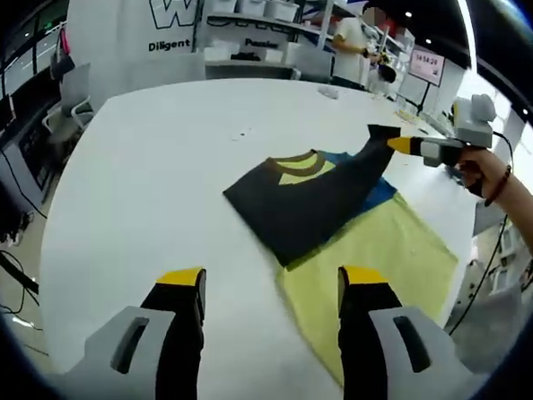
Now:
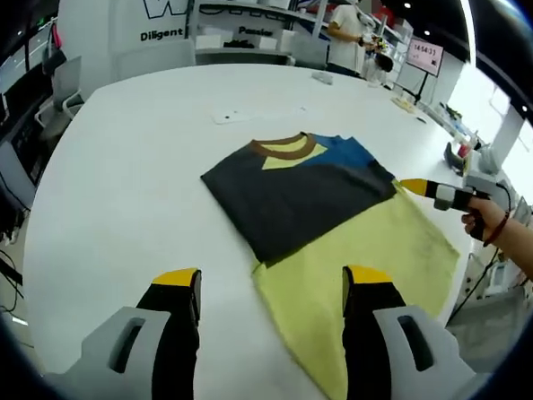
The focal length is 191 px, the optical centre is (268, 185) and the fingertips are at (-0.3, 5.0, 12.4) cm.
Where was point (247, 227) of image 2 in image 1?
[268, 237]
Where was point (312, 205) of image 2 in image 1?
[323, 216]
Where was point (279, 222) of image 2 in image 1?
[296, 232]
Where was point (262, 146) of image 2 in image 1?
[277, 163]
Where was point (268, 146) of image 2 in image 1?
[283, 163]
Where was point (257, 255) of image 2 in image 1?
[280, 261]
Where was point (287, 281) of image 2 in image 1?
[306, 282]
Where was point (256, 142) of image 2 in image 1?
[272, 159]
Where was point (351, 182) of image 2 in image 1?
[356, 193]
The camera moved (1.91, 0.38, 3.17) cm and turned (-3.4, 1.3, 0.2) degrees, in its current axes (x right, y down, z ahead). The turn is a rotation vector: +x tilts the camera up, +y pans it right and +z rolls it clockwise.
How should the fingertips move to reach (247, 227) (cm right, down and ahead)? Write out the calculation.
Same point in image 1: (268, 237)
Lens distortion: small
With the camera's turn undone = (268, 237) rotated by (3.4, -1.3, -0.2) degrees = (264, 225)
Disparity in x = 264 - 247 = 17 px
Pixels from centre = 264 - 268 = -4 px
Depth = (focal length * move right - pixels from centre * move ahead) / disparity = (191 * 1.91 - (-4) * 3.17) / 17 = (364.81 - (-12.68)) / 17 = 377.49 / 17 = 22.2 cm
Right of the camera = (x - centre x) * depth / focal length = (247 - 268) * 22.2 / 191 = -2.4 cm
Down from the camera = (y - centre y) * depth / focal length = (227 - 185) * 22.2 / 191 = 4.9 cm
From the fingertips = (right, down, depth) - fingertips = (-2.4, 4.9, 22.2) - (-0.3, 5.0, 12.4) = (-2.1, -0.1, 9.8) cm
Would the fingertips close on that exact spot? no
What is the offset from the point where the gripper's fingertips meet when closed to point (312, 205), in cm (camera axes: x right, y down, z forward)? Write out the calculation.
Same point in image 1: (323, 216)
Lens distortion: small
With the camera's turn undone = (323, 216) rotated by (3.4, -1.3, -0.2) degrees = (318, 204)
Disparity in x = 318 - 312 = 6 px, too small to triangulate
Estimated depth ~ 25.7 cm
Right of the camera ~ 6.1 cm
Down from the camera ~ 2.8 cm
From the fingertips = (right, down, depth) - fingertips = (6.1, 2.8, 25.7) - (-0.3, 5.0, 12.4) = (6.4, -2.2, 13.3) cm
Would the fingertips close on that exact spot? no
